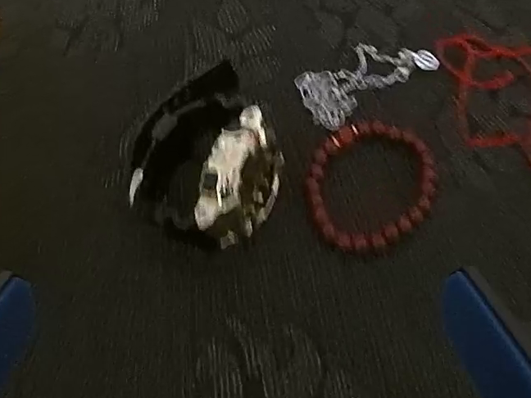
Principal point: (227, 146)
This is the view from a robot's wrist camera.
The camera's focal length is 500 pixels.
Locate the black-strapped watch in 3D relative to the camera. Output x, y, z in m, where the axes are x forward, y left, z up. (0.194, -0.004, -0.013)
